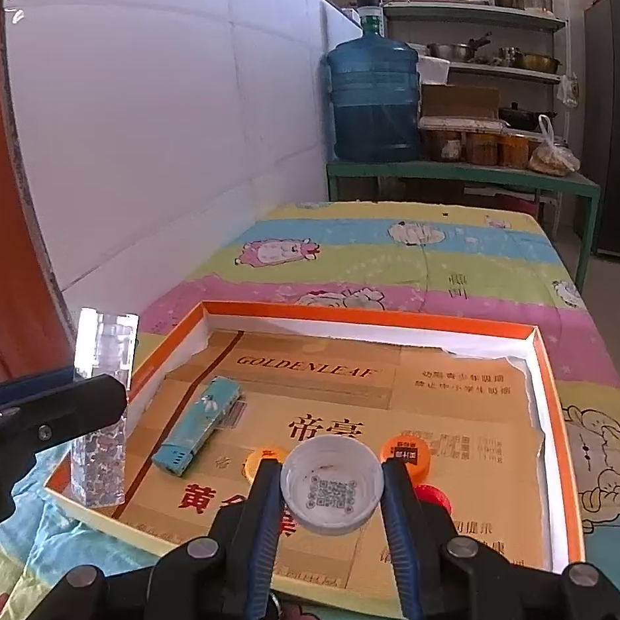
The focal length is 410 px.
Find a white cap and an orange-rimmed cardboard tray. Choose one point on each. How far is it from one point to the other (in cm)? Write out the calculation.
White cap: pixel (332, 477), depth ~ 11.6 cm
Orange-rimmed cardboard tray: pixel (465, 384), depth ~ 29.3 cm
Difference across the image ~ 10.0 cm
Depth difference = 29.3 - 11.6 = 17.7 cm
Distance = sqrt(difference across the image**2 + depth difference**2) = sqrt(10.0**2 + 17.7**2) = 20.3 cm
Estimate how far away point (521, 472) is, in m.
0.224
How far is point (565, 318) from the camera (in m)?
0.368
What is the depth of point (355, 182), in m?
1.346
